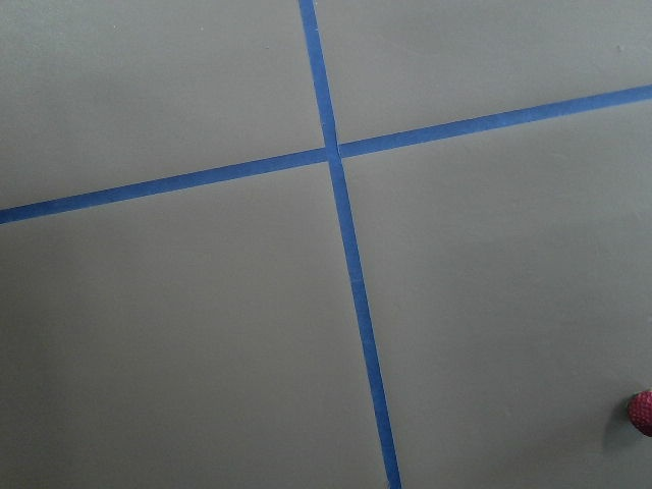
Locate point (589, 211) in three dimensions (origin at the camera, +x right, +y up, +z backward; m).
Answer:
(0.185, 0.025, -0.333)

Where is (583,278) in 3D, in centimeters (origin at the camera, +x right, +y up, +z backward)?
(18.3, -2.2, -33.8)

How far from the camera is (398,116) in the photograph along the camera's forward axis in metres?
0.329

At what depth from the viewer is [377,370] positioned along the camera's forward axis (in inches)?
13.72

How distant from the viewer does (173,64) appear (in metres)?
0.329

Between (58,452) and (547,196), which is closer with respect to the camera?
(547,196)

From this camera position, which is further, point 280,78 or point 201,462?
point 201,462

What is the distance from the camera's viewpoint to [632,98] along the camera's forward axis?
1.062ft

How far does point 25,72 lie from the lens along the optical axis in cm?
33.2

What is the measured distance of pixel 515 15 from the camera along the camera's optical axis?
1.050ft

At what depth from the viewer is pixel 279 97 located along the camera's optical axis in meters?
0.330

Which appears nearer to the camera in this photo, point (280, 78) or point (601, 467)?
point (280, 78)

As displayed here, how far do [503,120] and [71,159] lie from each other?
30.6 cm

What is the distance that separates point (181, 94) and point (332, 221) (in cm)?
13.8

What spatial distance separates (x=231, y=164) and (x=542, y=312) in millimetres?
246

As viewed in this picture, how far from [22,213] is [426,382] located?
319 millimetres

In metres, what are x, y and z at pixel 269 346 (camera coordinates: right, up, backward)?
(-0.042, -0.073, -0.349)

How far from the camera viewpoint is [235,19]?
0.325 meters

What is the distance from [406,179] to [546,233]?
0.106 meters

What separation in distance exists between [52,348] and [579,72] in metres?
0.426

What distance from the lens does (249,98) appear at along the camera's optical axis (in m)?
0.330
